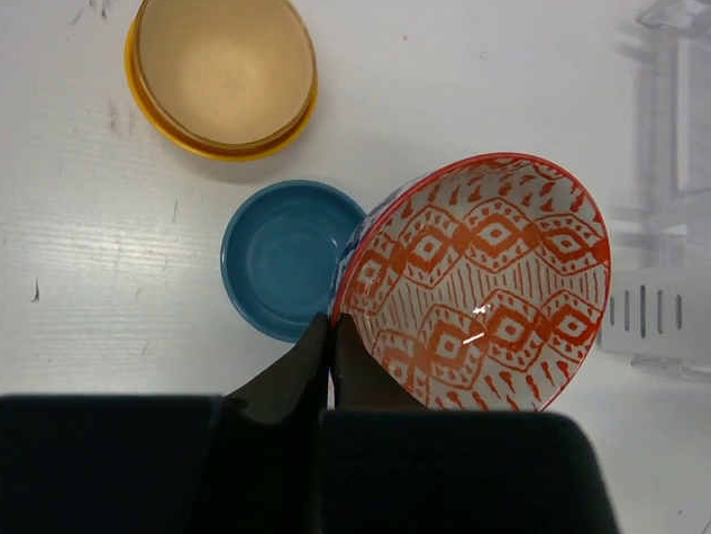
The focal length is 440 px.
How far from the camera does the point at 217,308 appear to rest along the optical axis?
329mm

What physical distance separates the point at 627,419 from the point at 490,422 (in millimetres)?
526

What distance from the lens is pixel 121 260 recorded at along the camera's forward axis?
31.0 centimetres

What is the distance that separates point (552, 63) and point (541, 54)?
1.4 centimetres

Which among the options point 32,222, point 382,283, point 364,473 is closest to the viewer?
point 364,473

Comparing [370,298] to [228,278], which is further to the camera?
[228,278]

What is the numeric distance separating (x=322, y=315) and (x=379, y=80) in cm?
30.2

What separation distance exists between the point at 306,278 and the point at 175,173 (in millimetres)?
125

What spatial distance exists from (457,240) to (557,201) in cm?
4.2

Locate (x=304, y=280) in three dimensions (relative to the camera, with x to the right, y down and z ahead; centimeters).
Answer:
(-4.0, 1.1, 34.6)

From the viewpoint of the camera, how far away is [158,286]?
31.7 centimetres

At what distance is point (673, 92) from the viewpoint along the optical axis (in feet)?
1.425

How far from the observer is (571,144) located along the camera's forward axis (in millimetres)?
450

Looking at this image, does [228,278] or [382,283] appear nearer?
[382,283]

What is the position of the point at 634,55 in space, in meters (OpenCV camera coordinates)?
(0.307, -0.233, 0.484)

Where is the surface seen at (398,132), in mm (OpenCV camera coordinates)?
(37, -118, 387)

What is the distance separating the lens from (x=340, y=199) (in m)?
0.328

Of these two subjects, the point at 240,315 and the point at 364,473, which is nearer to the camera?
the point at 364,473

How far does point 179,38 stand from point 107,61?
7.1cm

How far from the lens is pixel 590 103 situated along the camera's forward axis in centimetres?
46.1

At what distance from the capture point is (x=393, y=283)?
189mm

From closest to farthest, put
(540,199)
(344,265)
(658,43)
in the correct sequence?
(344,265) → (540,199) → (658,43)

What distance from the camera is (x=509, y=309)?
0.194 meters
